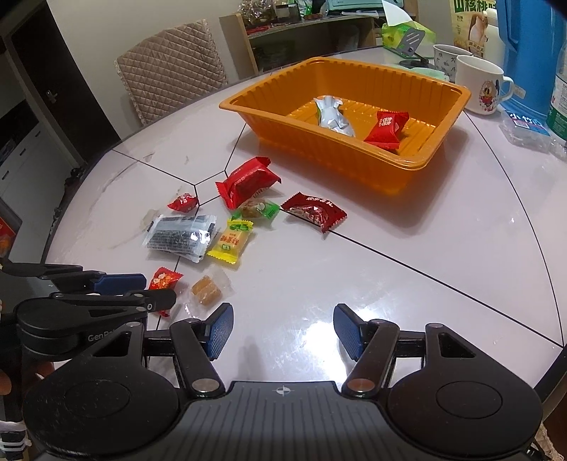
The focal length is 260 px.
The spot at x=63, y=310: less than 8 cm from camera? no
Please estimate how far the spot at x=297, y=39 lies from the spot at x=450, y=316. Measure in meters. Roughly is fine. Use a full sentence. In the real scene, the spot at x=297, y=39 and the spot at x=450, y=316 are separated by 1.51 m, point to point.
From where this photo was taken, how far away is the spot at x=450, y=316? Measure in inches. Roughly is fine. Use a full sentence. From the lens, the spot at x=450, y=316 is about 7 in away.
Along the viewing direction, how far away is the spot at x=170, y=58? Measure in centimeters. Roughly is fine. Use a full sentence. The range from the camera to the spot at x=170, y=58 is 84 cm.
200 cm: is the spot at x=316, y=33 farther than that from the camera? no
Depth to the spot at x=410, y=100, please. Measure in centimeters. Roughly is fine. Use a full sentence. The spot at x=410, y=100 sits 30 cm from the camera.
